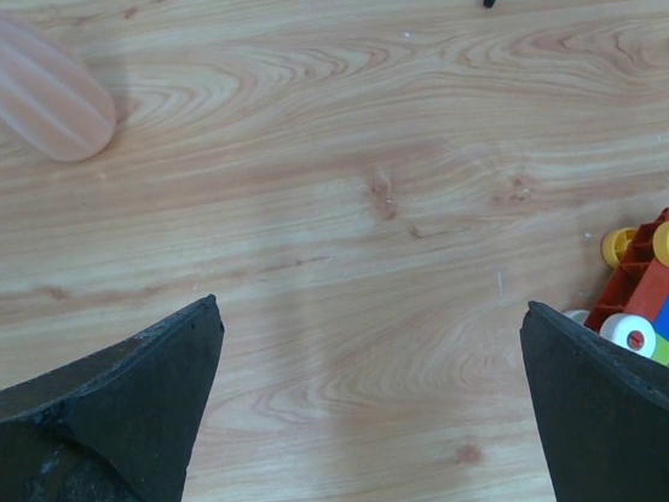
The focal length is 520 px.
Prompt: Assess if the surface at 214,162 is at a larger distance from the camera than the surface at 182,348. True or false?
Response: True

Prompt: What's the distance to the surface at 10,64 from the camera position, in millimetres?
Response: 249 mm

Prompt: Let me know the depth of the surface at 480,179. In millimetres, please.
Response: 341 mm

Prompt: Please tell me the depth of the surface at 641,221 as seen from the camera. In millimetres, please.
Response: 336 mm

Prompt: Work out how far the surface at 11,378 is from the camera's viewpoint. In millimetres, please.
Response: 326 mm

